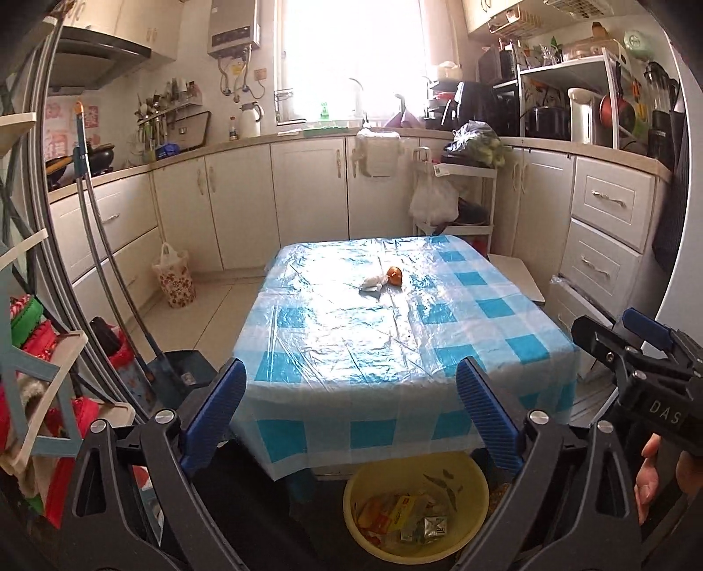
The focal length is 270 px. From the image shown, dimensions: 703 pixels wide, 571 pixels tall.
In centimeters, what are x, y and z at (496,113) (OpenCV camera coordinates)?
(79.2, -92.8, 107.8)

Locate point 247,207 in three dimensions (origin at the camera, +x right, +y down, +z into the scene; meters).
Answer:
(-0.529, -0.406, 1.297)

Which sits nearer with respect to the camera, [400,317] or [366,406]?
[366,406]

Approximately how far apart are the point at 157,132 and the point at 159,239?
2.660ft

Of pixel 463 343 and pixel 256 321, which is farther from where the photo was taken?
pixel 256 321

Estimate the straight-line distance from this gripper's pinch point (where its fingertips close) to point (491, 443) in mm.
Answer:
79

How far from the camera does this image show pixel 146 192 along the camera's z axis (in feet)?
3.710

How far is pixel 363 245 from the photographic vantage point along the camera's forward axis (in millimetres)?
678

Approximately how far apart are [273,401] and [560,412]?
1.462 feet

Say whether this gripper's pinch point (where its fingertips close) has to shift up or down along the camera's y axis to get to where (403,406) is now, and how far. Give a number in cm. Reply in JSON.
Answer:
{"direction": "down", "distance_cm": 10.3}

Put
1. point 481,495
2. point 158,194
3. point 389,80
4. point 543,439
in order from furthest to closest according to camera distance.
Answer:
1. point 389,80
2. point 158,194
3. point 481,495
4. point 543,439

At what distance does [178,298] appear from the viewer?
1.226 meters

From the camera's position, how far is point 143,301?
3.695 feet

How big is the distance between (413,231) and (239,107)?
1.428 m

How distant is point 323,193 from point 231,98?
1077 mm

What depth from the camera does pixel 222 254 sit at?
1.409m

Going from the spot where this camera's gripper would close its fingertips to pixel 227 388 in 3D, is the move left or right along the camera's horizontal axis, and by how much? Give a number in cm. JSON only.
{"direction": "left", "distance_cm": 4.7}

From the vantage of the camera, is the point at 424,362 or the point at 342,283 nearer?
the point at 424,362

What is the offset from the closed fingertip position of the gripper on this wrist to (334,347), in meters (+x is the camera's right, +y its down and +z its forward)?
(-0.019, 0.047, 0.215)

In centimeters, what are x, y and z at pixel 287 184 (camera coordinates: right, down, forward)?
(-30.9, -50.3, 125.9)

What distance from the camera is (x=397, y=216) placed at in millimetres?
1332

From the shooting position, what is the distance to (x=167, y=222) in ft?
4.201

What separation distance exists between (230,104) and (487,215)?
1.759 metres

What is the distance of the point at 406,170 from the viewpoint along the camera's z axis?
3.991 feet

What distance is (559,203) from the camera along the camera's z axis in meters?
0.729

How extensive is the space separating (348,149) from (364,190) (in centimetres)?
21.9

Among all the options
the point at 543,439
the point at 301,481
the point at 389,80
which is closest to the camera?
the point at 543,439
